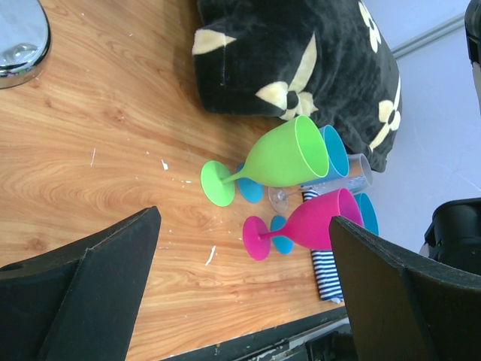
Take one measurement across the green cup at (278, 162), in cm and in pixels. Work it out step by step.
Real size ≈ 18.4 cm
Edge pixels: (208, 197), (323, 140)
Size in pixels = sqrt((323 - 208)^2 + (197 - 140)^2) = 128 px
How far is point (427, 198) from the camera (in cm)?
79.8
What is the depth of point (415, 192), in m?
0.82
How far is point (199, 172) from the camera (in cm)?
43.6
